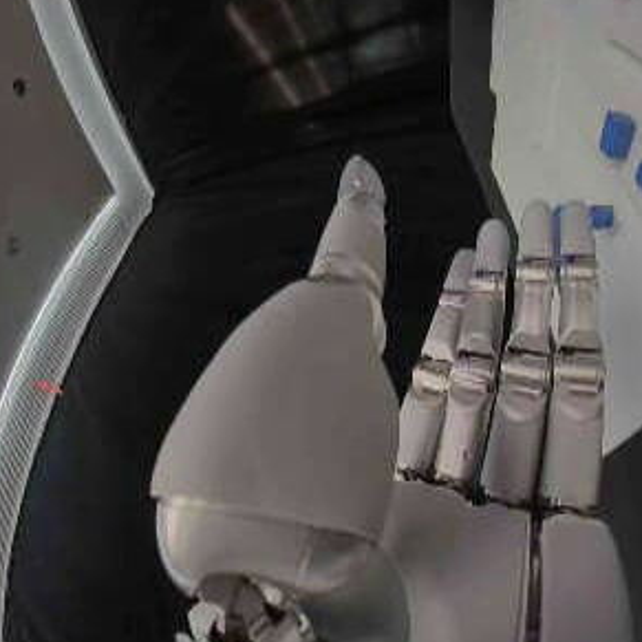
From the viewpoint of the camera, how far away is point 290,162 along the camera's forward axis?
1.319 meters

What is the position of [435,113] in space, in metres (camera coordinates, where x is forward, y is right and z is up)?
(1.050, 0.456, 0.693)

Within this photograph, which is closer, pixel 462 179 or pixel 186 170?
pixel 462 179

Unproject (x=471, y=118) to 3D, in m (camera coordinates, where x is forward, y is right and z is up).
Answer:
(0.464, 0.276, 0.312)

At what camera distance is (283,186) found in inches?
49.03

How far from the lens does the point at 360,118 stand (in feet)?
3.787

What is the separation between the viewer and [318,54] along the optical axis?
1.010 metres

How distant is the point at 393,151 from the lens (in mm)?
1127

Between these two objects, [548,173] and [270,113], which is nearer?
[548,173]

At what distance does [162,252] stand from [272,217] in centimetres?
60.3

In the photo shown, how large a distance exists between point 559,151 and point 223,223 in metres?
1.263

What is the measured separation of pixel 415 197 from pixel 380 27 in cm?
54.5

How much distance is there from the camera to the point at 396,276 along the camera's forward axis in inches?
33.38

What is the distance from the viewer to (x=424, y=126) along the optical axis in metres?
1.099

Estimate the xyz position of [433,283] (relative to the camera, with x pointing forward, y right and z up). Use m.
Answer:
(0.798, 0.316, 0.086)

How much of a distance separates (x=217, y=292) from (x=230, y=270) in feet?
0.278

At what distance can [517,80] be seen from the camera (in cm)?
24.7

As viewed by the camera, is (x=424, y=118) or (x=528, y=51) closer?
(x=528, y=51)

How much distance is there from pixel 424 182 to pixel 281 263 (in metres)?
0.572

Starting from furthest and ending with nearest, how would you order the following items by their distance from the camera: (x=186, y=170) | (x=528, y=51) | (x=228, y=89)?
(x=186, y=170)
(x=228, y=89)
(x=528, y=51)

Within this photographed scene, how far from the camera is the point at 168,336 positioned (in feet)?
3.481

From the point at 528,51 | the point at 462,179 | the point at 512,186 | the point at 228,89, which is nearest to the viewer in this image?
the point at 528,51

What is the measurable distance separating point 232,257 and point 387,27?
91.2 cm
